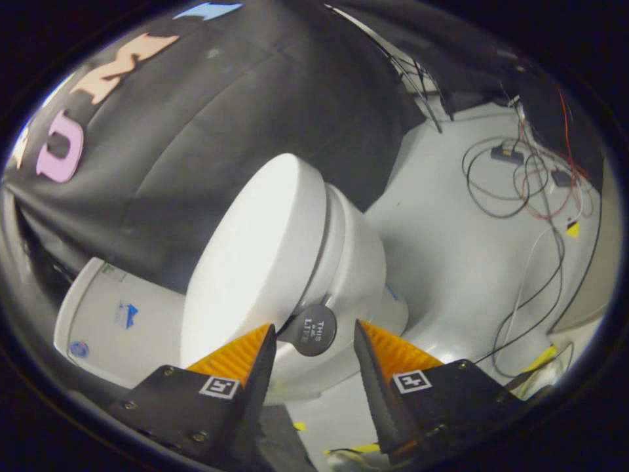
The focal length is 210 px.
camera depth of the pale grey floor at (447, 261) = 17.4 inches
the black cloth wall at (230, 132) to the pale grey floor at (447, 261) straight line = 26.5 inches
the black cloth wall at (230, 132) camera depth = 19.3 inches
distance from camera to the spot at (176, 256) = 25.2 inches
